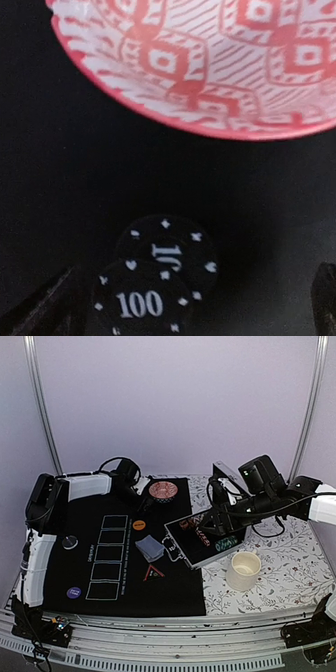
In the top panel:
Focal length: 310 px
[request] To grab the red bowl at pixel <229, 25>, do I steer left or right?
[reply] right
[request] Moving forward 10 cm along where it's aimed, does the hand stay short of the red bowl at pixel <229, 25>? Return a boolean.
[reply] false
